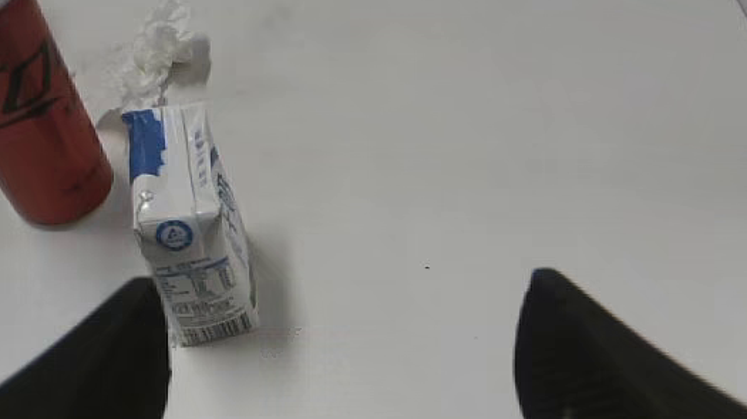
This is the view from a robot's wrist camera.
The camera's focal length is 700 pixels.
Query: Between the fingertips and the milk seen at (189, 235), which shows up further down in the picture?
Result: the fingertips
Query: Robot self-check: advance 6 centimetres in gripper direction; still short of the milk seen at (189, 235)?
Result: yep
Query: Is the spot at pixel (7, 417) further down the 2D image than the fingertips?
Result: yep
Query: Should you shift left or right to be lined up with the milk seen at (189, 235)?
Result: left
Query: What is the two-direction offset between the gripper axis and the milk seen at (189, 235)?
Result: 5.6 centimetres to the left / 5.2 centimetres down
